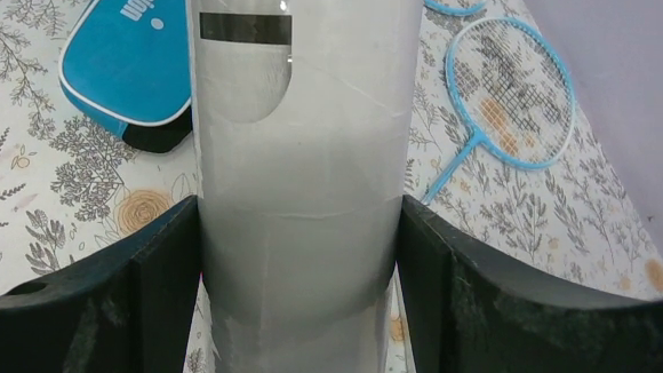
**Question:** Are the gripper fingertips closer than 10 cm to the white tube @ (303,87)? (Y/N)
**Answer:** Y.

